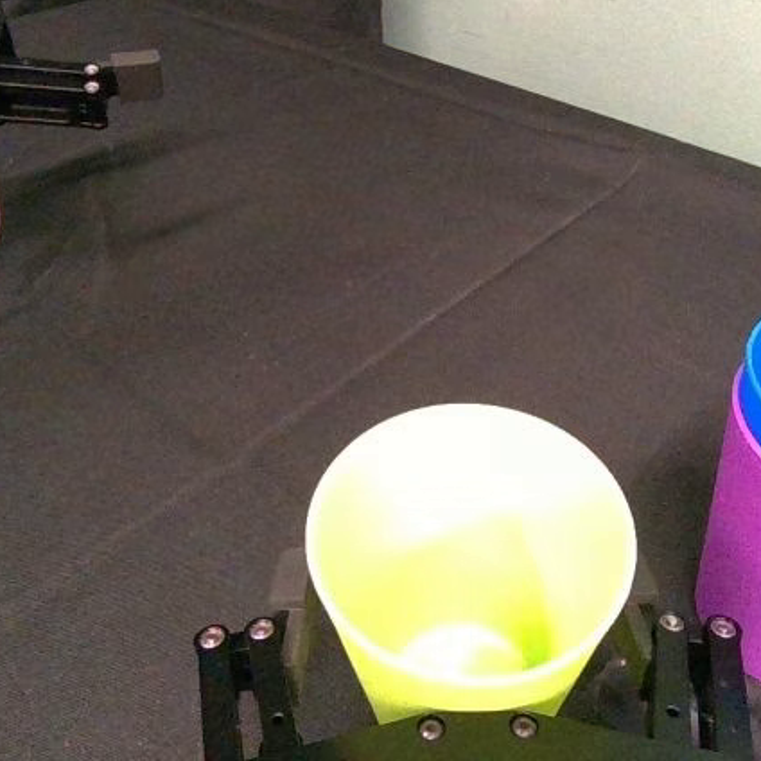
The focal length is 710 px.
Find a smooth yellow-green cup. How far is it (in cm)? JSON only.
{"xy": [472, 532], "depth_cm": 17.4}
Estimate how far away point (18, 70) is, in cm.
26.1
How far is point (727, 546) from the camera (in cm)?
17.6
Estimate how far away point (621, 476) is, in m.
0.25
